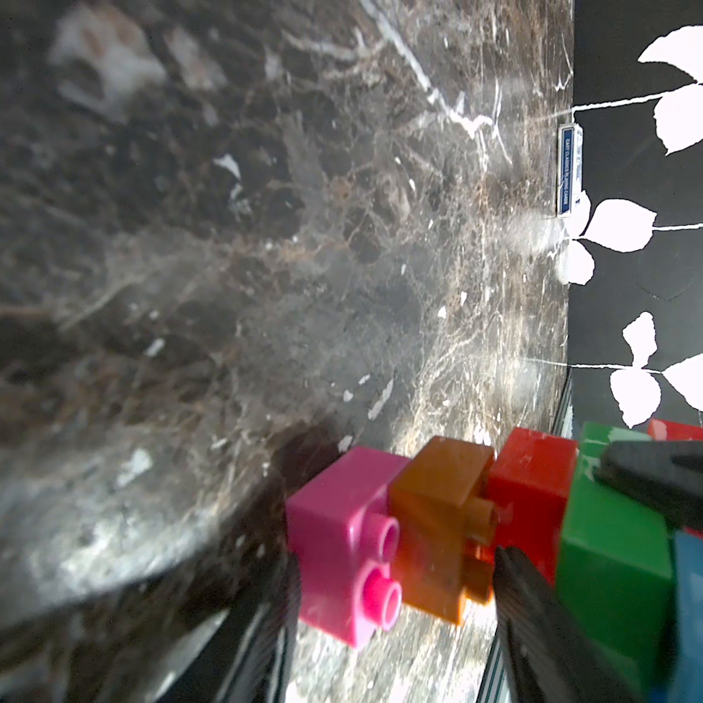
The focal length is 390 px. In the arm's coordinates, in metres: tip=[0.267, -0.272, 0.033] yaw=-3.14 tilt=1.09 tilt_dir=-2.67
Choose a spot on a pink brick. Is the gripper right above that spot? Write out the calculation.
Pink brick: at (342, 525)
Where the gripper would land: (384, 562)
Offset right in the picture ≈ -0.010 m
Offset up in the picture ≈ 0.011 m
Picture right, in the arm's axes = (cos(yaw), sin(yaw)) = (cos(-3.14), sin(-3.14)) = (-1.000, -0.002)
Picture up, in the arm's axes = (-sin(yaw), cos(yaw)) = (0.002, -1.000)
Move = offset right × picture right + offset up × picture up = -0.010 × (-1.000, -0.002) + 0.011 × (0.002, -1.000) = (0.010, -0.011) m
Goal = tip + move = (0.267, -0.272) + (0.010, -0.011) = (0.277, -0.283) m
Length of the move = √(0.010² + (-0.011)²) = 0.015 m
Lined up (within 0.02 m)? 0.015 < 0.02, so yes
